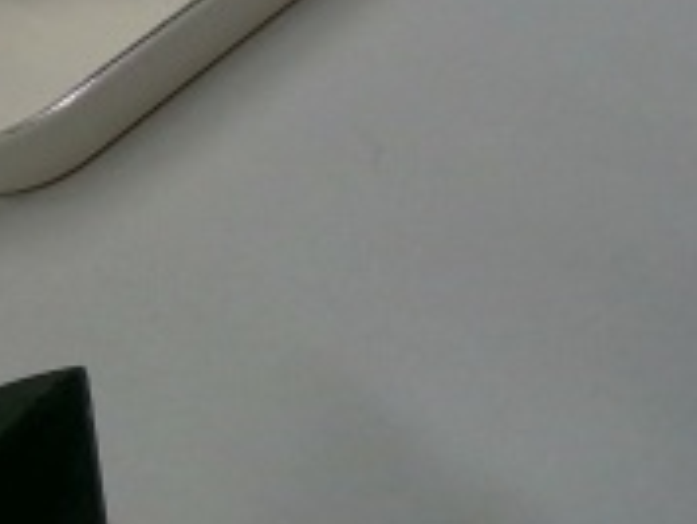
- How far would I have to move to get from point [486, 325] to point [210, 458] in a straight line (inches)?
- 1.9 in.
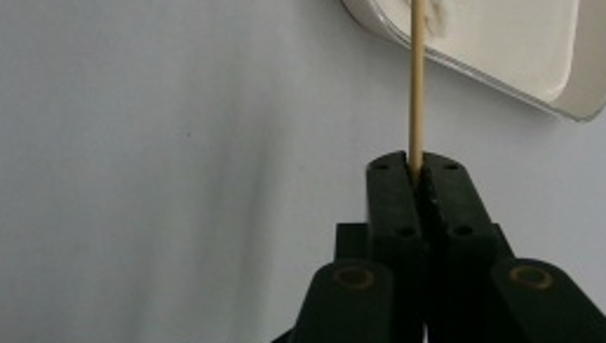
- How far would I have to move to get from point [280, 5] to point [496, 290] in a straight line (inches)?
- 3.8 in.
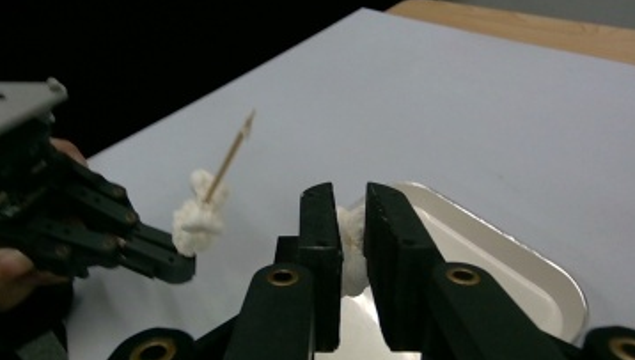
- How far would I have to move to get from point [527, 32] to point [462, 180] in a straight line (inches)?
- 10.3 in.
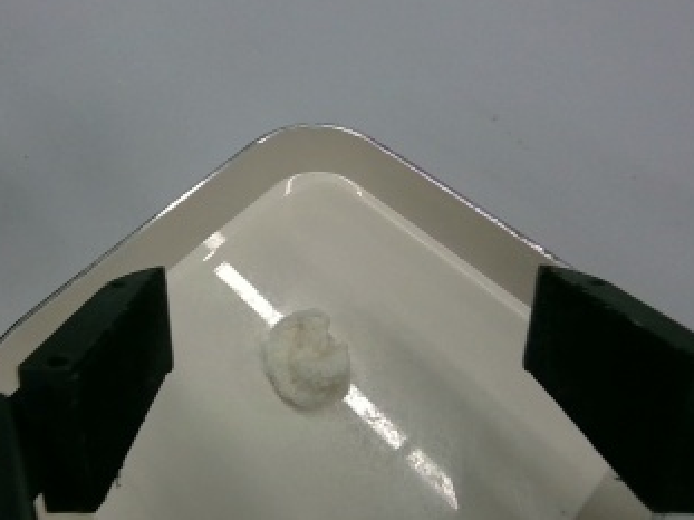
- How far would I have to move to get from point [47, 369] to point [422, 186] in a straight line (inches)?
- 4.8 in.
